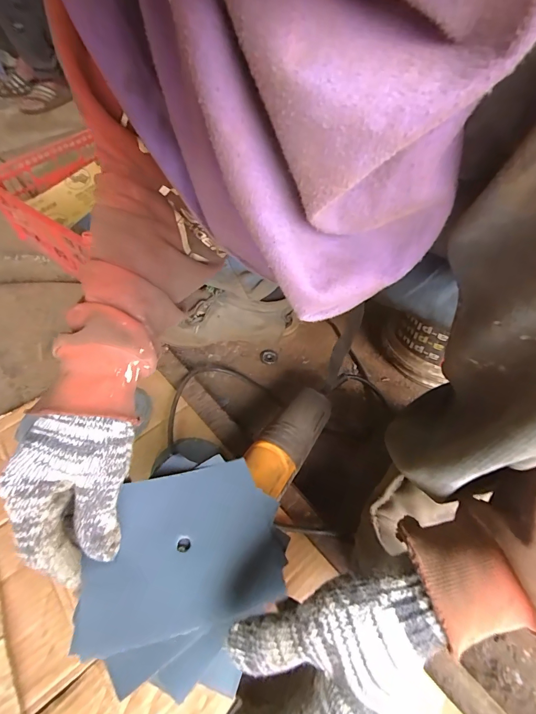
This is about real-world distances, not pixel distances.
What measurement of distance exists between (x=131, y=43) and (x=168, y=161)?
58 millimetres

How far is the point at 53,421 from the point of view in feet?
0.85

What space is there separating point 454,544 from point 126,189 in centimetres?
35.1

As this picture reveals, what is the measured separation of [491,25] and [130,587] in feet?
1.12

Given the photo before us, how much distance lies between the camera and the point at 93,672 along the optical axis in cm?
31.9

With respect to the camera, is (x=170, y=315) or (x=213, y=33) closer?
(x=213, y=33)

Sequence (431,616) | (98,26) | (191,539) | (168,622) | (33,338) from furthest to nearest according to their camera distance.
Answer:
(33,338)
(191,539)
(168,622)
(431,616)
(98,26)

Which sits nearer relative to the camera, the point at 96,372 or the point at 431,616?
the point at 431,616

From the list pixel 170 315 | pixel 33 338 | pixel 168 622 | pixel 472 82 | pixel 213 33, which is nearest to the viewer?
pixel 472 82

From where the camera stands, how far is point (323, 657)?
210mm

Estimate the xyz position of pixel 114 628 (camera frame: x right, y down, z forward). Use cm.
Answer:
(-10.4, 18.5, 24.6)

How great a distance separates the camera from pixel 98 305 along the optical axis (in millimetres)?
281

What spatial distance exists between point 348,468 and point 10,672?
1.264 ft

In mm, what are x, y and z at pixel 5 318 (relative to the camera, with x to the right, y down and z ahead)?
(-457, -67, 631)

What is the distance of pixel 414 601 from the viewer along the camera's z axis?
0.21 metres

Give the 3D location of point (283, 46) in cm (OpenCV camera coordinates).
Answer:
(0.5, -9.0, 10.5)

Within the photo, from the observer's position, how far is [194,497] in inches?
12.67

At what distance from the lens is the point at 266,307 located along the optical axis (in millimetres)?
548

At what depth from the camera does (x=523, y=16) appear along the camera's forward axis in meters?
0.08

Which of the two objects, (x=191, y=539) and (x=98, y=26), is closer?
(x=98, y=26)

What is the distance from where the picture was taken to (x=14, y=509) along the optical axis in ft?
0.77

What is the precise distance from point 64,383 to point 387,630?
0.27 meters

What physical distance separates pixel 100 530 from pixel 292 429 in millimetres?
213
